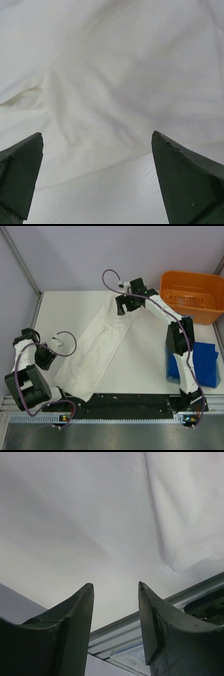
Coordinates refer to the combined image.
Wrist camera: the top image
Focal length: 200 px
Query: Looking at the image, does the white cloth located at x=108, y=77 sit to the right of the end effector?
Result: Yes
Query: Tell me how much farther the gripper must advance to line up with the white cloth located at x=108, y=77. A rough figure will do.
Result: ~11 cm
